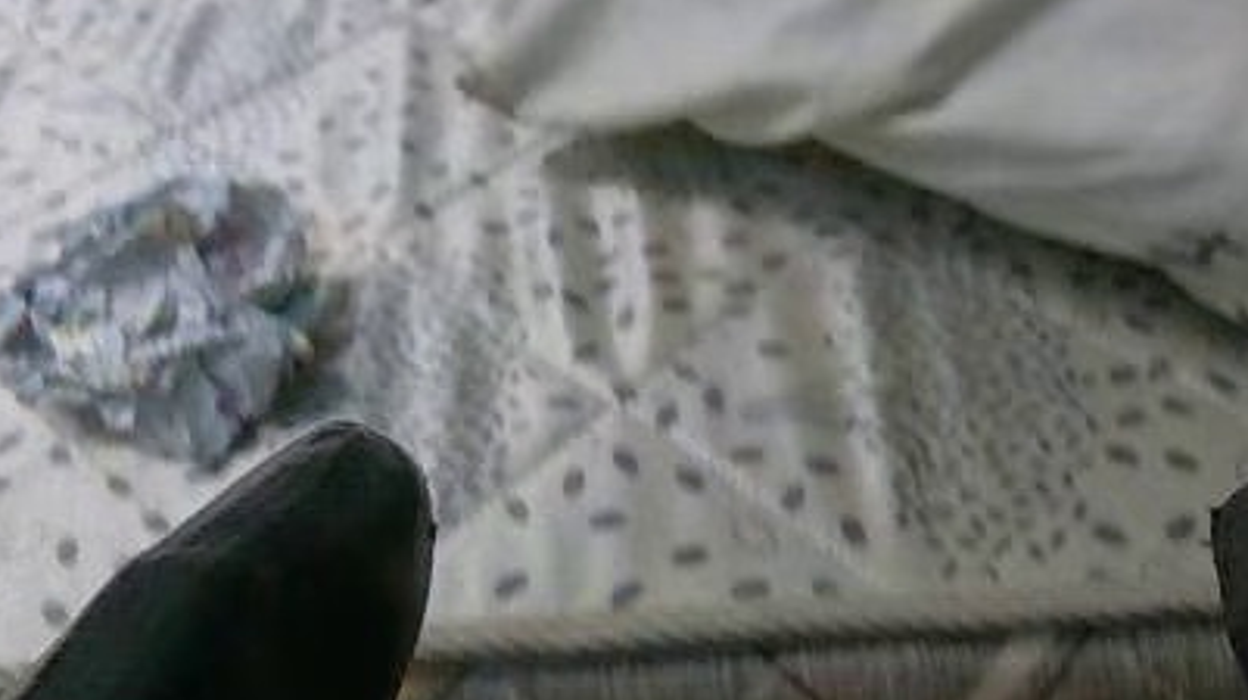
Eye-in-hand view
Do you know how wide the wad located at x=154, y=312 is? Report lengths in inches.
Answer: It measures about 3.3 inches.
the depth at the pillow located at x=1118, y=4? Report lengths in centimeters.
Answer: 29.4 centimeters from the camera.
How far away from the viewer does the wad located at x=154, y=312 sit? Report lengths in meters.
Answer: The depth is 0.317 meters.
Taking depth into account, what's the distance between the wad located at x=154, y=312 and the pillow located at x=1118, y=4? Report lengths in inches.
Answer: 9.7 inches or so.
